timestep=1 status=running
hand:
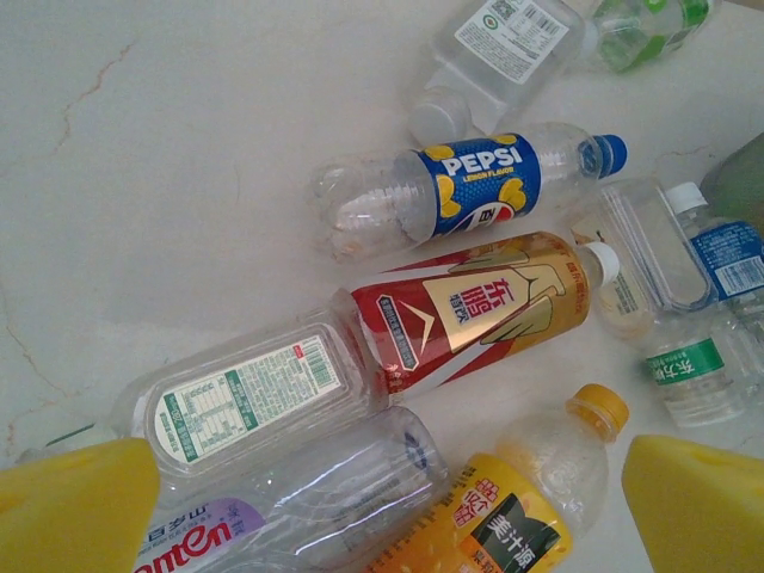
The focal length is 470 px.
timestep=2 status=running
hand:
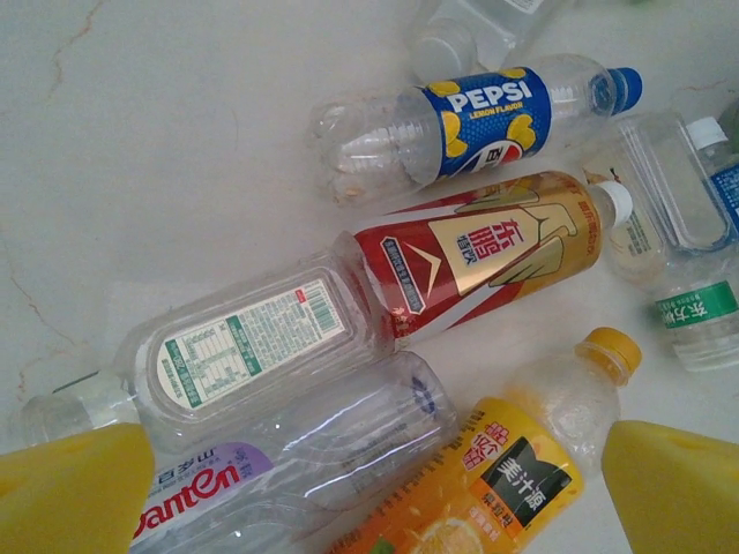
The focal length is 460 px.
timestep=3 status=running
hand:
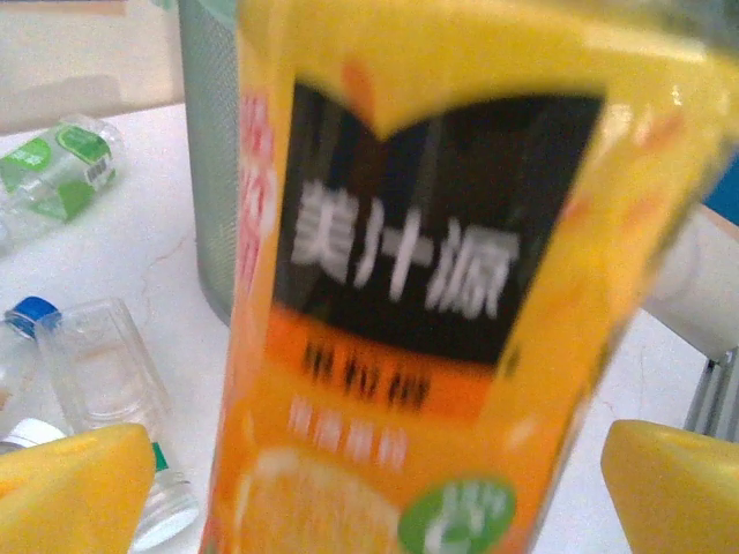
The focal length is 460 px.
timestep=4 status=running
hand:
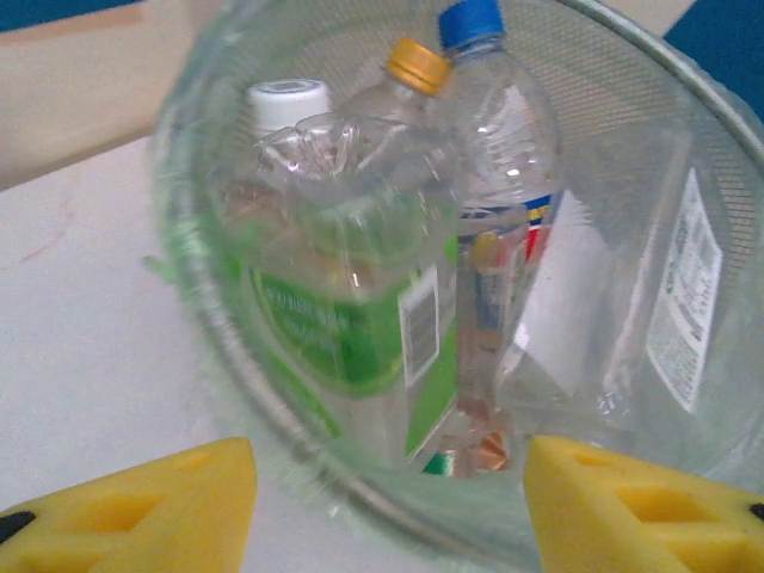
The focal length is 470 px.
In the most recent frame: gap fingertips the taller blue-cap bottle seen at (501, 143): 18.4 centimetres
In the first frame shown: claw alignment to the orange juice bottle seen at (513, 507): right by 5.8 centimetres, then down by 11.4 centimetres
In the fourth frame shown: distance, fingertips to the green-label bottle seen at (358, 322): 3.8 centimetres
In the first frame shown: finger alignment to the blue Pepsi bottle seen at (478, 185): right by 5.3 centimetres, then up by 0.5 centimetres
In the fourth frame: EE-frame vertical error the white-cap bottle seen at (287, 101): up by 5.9 centimetres
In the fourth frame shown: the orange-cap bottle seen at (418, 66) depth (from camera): 22.8 centimetres
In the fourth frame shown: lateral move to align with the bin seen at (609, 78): right by 12.0 centimetres
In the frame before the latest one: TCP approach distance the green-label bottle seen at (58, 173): 32.4 centimetres
